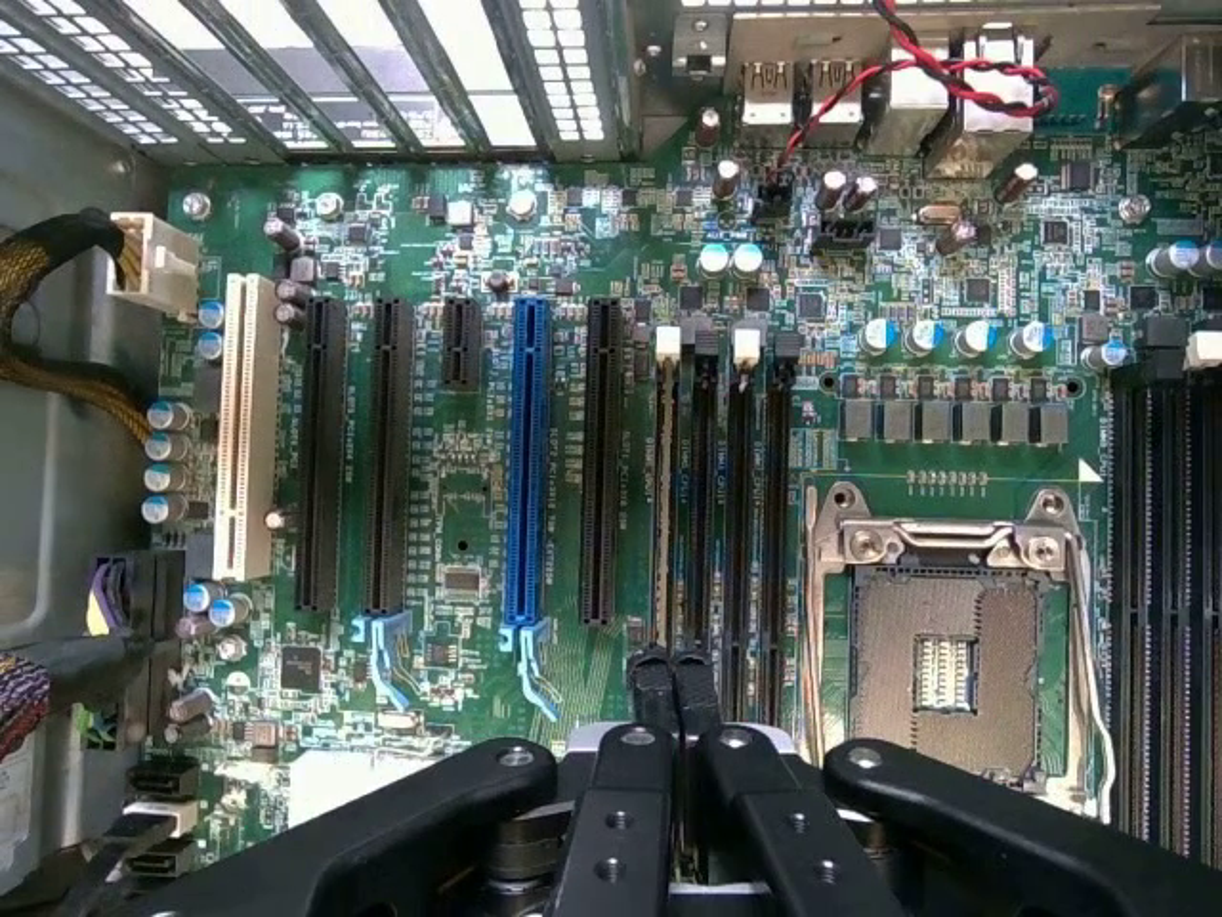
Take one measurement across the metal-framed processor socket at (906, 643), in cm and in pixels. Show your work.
Actual size ~ 7.5 cm
Edge pixels: (805, 641), (1082, 648)
Size in the image = sqrt((1082 - 805)**2 + (648 - 641)**2) = 277 px
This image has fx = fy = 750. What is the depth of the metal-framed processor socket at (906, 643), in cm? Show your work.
Depth = focal length * actual size / size in the image = 750 * 7.5 / 277 = 20.3 cm
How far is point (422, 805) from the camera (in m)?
0.090
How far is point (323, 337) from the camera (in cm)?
21.2
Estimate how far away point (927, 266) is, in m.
0.209
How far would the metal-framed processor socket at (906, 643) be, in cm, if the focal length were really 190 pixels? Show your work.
Depth = focal length * actual size / size in the image = 190 * 7.5 / 277 = 5.1 cm
